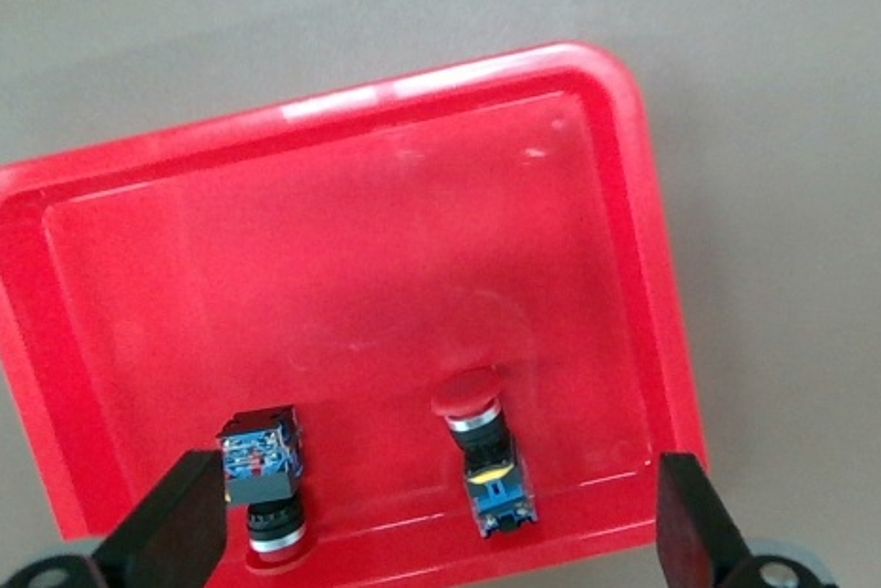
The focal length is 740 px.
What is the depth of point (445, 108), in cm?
36.2
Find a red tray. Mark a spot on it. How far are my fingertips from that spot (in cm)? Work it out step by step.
Where the fingertips would meet: at (443, 468), depth ≈ 16.4 cm
Red tray: at (333, 239), depth ≈ 37.9 cm
Ahead = object depth - fingertip depth = 37.9 - 16.4 = 21.5 cm
Right of the fingertips ≈ -7.0 cm
Down from the fingertips ≈ -3.8 cm
Total distance = √(ahead² + right² + down²) = √(21.5² + (-7.0)² + (-3.8)²) = 22.9 cm
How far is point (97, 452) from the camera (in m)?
0.382
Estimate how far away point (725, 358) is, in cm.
39.6
